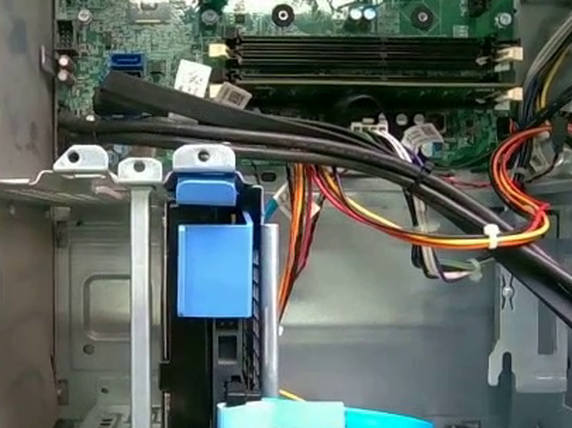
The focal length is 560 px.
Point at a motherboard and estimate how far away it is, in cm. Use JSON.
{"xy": [345, 9], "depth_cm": 29.9}
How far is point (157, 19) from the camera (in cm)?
29.8
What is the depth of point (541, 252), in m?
0.220
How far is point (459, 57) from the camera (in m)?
0.291
